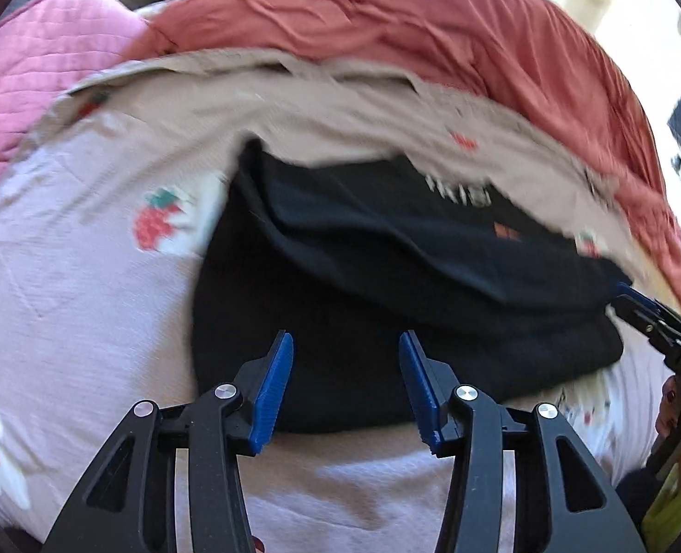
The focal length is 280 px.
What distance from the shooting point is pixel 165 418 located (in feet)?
0.219

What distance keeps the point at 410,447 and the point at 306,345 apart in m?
0.087

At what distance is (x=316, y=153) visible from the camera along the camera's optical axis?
0.275 meters

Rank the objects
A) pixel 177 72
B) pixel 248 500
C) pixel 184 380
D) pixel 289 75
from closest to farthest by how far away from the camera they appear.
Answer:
pixel 248 500, pixel 184 380, pixel 177 72, pixel 289 75

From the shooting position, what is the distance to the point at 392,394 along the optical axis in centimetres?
14.8

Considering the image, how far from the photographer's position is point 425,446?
142 millimetres

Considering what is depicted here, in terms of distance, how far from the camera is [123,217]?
0.189 metres

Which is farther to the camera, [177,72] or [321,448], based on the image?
[177,72]

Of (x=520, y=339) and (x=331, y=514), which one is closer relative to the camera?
(x=331, y=514)

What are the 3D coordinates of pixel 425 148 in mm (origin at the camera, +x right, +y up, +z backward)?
(107, 161, -322)

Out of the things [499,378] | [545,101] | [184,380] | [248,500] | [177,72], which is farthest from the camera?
[545,101]

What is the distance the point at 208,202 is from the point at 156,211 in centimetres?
4.9

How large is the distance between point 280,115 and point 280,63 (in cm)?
17.0

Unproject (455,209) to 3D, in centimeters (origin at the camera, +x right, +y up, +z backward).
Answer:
(11.8, 6.8, -26.8)

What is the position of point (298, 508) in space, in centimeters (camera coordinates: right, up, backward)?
(-2.2, -12.4, -11.3)

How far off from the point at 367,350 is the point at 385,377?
0.019 m

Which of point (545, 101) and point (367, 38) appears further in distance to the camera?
point (545, 101)

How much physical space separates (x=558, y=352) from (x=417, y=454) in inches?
5.87

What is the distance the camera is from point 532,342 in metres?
0.181

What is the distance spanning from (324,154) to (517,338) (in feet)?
0.814

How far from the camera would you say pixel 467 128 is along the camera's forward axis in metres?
0.405

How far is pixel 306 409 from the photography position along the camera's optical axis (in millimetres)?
135

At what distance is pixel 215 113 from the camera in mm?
275
